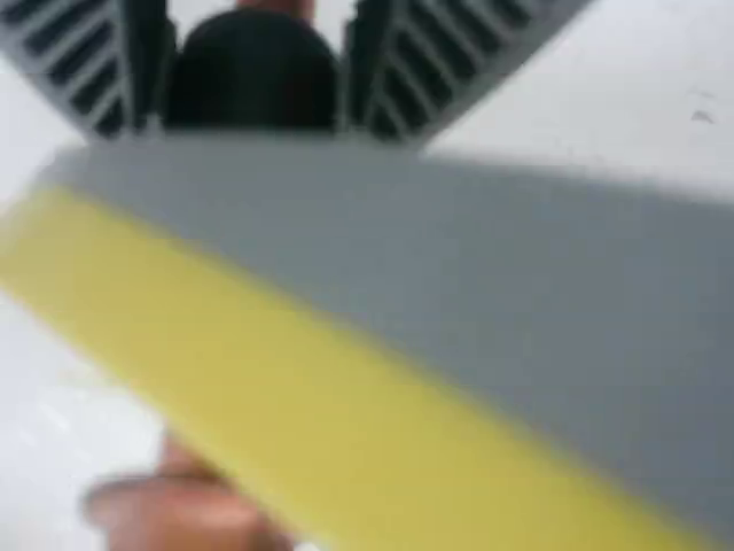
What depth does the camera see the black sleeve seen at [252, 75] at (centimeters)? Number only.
7.8

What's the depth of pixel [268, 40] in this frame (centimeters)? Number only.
8.0

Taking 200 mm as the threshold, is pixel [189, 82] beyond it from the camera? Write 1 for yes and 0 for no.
0

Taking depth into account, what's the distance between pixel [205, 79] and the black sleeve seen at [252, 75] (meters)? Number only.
0.007

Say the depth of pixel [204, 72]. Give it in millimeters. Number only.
79

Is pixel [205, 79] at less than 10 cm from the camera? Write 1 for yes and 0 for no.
1

